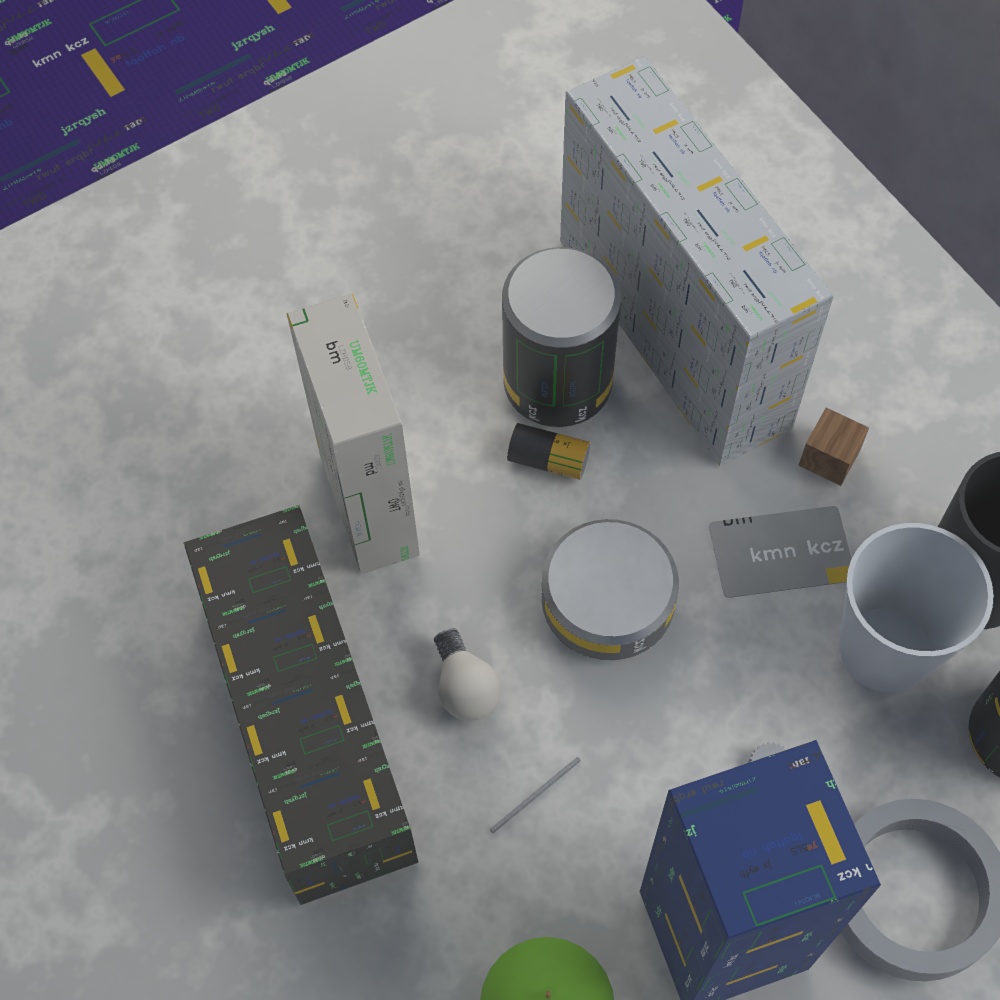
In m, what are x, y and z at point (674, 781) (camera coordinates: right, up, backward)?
(0.105, -0.170, -0.980)

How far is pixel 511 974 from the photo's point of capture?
0.87 metres

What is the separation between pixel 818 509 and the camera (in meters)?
1.06

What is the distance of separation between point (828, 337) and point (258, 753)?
1.602 ft

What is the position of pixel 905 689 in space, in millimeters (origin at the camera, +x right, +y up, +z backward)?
(250, -117, -999)

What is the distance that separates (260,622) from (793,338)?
1.172 feet

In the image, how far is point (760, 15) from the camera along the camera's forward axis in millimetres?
1507

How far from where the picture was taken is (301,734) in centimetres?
92.0

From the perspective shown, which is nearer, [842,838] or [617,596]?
[842,838]

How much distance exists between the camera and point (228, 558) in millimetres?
969

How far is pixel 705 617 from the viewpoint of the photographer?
1.03m

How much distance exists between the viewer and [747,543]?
1.05m

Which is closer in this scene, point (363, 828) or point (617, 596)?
point (363, 828)

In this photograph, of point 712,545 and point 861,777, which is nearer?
point 861,777

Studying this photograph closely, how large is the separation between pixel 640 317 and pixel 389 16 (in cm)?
146.9

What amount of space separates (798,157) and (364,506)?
45.3 cm

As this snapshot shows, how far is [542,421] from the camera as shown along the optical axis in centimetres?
108.1
